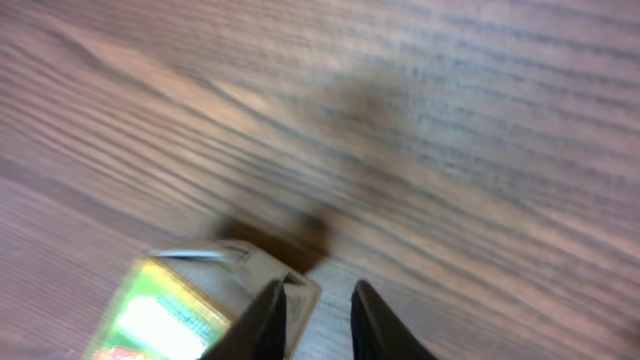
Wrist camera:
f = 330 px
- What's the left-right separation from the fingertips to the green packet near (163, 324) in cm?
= left by 4.4
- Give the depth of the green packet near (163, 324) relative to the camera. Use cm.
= 9.3
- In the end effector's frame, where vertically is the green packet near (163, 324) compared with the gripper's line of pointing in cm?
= down by 0.6
